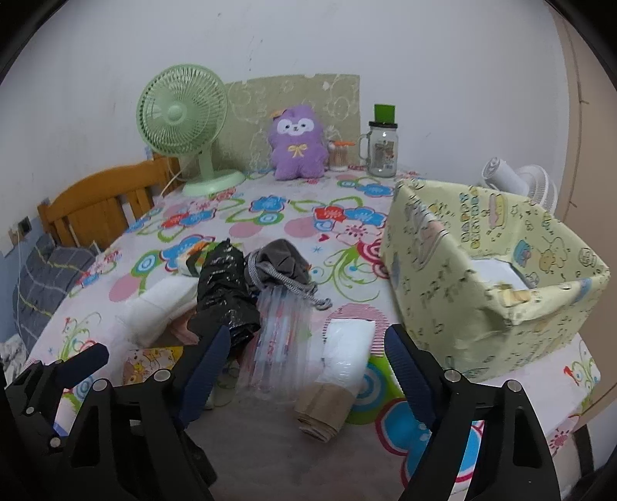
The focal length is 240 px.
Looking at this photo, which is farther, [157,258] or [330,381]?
[157,258]

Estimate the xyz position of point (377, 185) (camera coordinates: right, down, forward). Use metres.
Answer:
(0.155, -0.172, 0.484)

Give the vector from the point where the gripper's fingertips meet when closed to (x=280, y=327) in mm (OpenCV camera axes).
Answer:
(-21, 10, 43)

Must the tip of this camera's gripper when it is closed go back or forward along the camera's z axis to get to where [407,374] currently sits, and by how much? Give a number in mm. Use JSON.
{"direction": "back", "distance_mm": 46}

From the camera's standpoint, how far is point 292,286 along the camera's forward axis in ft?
0.643

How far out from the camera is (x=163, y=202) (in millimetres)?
512

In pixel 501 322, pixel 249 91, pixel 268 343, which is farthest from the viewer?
pixel 249 91

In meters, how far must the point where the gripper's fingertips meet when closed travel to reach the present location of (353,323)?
0.054

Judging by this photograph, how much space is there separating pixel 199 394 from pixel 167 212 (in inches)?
19.13

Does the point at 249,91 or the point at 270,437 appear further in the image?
the point at 249,91

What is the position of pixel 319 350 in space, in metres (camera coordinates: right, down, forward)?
(0.010, 0.066, 0.174)

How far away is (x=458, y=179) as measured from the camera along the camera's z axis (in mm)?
662

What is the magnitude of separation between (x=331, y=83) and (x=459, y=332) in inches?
26.46

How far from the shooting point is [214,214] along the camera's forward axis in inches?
15.92

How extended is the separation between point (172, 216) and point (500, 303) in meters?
0.505

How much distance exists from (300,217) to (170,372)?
1.053ft

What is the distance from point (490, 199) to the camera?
0.189 meters

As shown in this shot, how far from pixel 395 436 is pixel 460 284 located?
101mm

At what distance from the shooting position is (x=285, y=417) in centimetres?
13.1

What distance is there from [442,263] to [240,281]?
151 millimetres

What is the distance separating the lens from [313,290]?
0.738 feet

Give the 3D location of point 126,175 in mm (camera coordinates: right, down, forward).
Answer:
(-606, -297, 588)

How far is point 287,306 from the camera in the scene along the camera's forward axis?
0.190 meters

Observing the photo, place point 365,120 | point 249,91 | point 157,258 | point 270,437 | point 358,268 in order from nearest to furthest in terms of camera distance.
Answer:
point 270,437
point 358,268
point 157,258
point 249,91
point 365,120

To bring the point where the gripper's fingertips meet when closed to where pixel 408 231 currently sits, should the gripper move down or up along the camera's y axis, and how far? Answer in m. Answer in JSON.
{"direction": "up", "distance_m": 0.061}

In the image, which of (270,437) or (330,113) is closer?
(270,437)

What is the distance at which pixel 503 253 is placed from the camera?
0.219m
